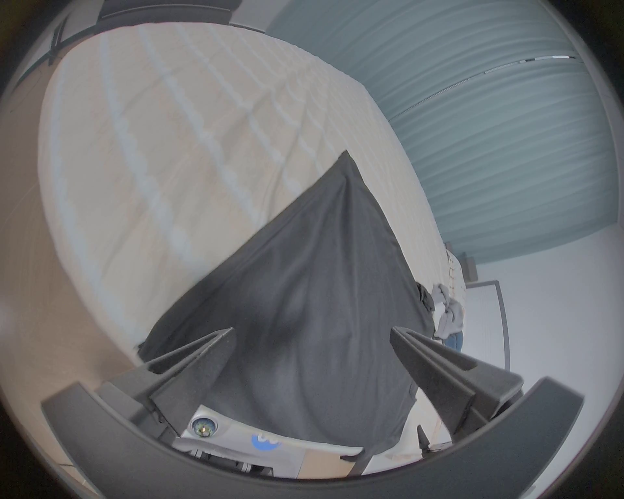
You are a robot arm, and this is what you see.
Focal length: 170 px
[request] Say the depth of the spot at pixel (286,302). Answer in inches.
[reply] 6.4 inches
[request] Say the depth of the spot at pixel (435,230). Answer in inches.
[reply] 40.0 inches
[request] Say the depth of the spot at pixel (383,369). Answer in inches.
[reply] 10.2 inches
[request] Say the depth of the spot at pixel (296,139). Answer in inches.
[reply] 9.2 inches
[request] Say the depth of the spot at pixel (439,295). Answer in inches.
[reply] 22.9 inches
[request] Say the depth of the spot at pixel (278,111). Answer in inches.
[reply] 8.6 inches
